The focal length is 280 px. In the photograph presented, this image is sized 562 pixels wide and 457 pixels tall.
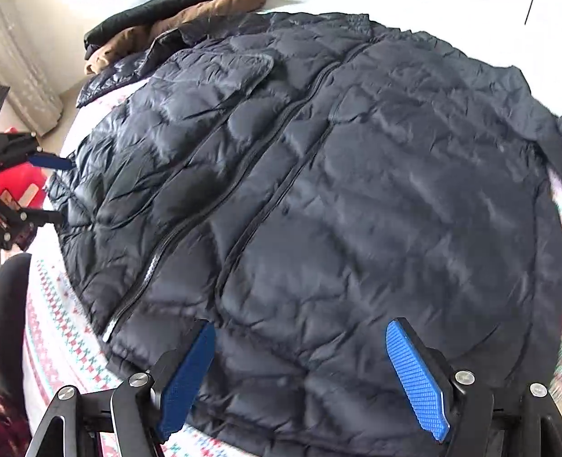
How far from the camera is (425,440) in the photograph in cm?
11.3

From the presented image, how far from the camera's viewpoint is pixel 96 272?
19.3 cm

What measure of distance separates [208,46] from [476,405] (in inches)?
19.08

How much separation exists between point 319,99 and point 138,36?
570 millimetres

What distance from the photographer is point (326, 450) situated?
0.13 metres

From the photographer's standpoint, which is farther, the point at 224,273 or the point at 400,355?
the point at 224,273

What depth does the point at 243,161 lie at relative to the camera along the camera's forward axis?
22.6 centimetres

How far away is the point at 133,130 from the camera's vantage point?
0.26m

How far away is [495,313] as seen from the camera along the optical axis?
143 millimetres

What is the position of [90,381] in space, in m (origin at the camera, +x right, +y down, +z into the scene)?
(-0.153, 0.115, 0.157)

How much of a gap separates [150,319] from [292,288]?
0.10 m

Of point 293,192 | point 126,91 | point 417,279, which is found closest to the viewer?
point 417,279

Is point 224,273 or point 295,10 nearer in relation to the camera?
point 224,273

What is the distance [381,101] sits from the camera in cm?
24.8

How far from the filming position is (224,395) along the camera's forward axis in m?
0.15

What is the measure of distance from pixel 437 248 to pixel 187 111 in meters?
0.26

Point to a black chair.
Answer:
[12, 316]

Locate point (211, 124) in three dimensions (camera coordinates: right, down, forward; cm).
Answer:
(-6.6, -9.8, 24.6)
